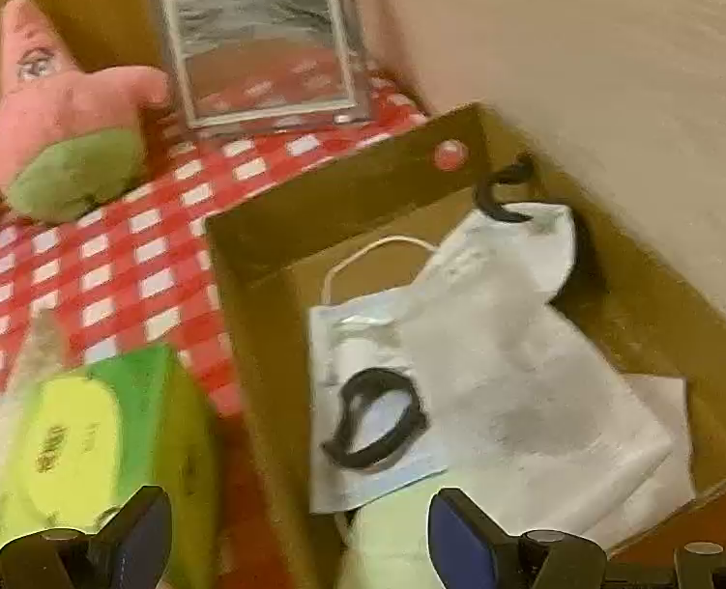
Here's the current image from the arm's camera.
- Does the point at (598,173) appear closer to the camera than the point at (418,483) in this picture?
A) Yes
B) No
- B)
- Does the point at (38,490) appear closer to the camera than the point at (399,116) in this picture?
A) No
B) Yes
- B)
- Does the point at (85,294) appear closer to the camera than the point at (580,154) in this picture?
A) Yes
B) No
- B)
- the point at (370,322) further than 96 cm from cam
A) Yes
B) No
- B)
